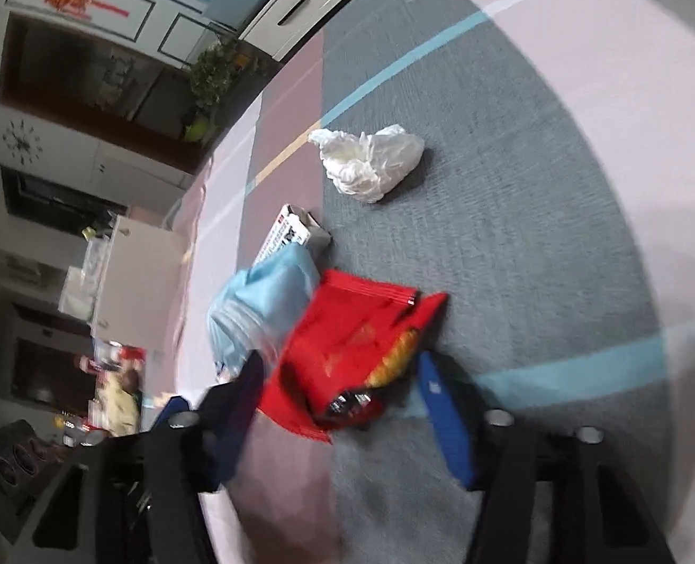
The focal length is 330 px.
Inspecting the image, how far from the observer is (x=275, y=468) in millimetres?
185

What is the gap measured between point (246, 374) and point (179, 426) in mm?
36

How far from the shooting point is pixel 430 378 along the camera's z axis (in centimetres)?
10.4

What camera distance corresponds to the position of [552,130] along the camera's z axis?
4.20 inches

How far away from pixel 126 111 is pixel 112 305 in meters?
3.569

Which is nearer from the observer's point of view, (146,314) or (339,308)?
(339,308)

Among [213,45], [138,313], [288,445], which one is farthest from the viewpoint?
[213,45]

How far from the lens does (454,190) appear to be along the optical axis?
0.139 meters

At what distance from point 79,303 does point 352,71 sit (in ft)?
2.687

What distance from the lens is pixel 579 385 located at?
8.4 cm

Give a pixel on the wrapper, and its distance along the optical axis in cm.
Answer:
(348, 346), 12.2 cm

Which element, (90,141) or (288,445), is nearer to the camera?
(288,445)

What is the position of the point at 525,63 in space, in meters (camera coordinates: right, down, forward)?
(0.090, -0.109, 0.118)

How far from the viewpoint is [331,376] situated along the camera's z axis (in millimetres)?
115

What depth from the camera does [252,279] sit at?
16.1cm

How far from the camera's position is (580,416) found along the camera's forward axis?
0.080m

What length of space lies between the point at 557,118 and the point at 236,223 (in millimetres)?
293

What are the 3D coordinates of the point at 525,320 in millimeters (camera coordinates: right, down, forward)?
(64, 14, 105)
